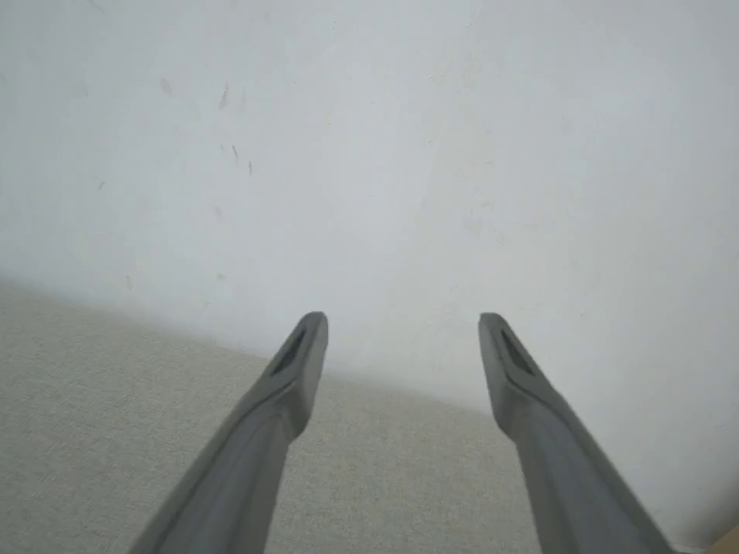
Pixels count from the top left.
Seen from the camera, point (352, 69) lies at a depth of 15.5 inches.
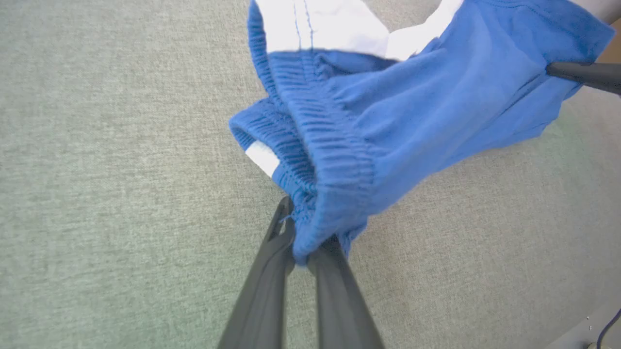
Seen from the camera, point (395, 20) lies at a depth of 8.6 inches.
